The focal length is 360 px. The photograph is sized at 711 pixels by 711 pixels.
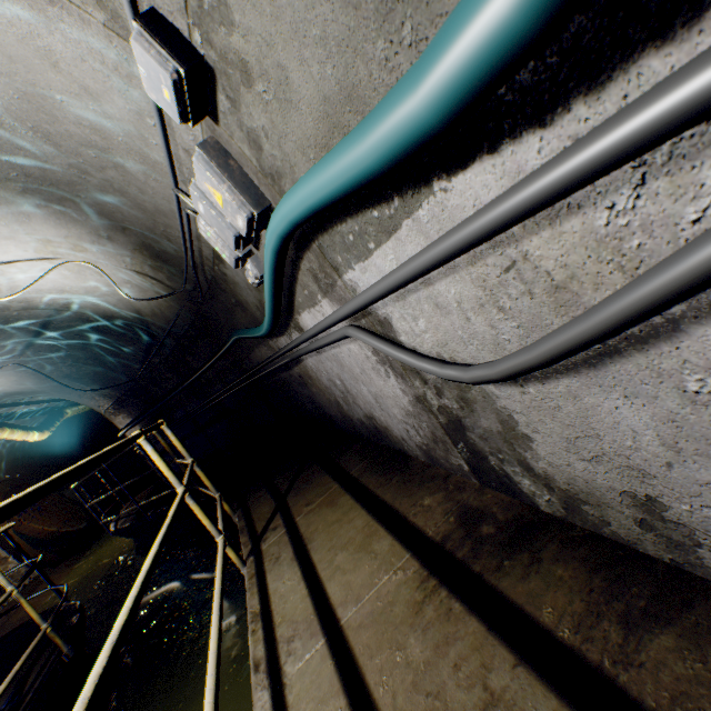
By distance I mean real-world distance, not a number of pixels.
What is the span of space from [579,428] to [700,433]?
0.29 m

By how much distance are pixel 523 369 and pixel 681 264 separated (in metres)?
0.43

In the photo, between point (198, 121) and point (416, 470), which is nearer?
point (198, 121)

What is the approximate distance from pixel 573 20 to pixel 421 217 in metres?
0.52

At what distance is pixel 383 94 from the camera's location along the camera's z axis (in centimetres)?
85

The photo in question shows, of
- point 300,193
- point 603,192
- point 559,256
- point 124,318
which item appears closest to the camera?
point 603,192

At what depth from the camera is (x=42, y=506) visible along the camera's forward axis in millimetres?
11320

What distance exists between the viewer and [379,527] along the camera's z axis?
6.77 ft

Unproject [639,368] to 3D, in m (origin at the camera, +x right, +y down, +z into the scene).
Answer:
(0.61, 0.03, 0.77)

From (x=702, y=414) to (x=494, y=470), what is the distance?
101 centimetres

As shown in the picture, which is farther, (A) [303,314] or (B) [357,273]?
(A) [303,314]

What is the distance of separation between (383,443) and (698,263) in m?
2.74

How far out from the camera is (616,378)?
2.71ft

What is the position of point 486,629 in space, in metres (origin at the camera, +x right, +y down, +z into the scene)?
(0.44, 0.93, 1.20)

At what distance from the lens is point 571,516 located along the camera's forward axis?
52.7 inches

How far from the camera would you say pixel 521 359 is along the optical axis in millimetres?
877

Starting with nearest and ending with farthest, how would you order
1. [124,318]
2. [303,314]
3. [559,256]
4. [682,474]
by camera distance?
[559,256] → [682,474] → [303,314] → [124,318]

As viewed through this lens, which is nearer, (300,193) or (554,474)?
(300,193)

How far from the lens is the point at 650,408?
802 millimetres

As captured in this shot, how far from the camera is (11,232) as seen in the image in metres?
3.69

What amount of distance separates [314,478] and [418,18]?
324cm

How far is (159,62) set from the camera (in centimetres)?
125

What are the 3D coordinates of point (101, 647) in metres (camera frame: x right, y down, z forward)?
(-3.53, 4.06, 4.95)
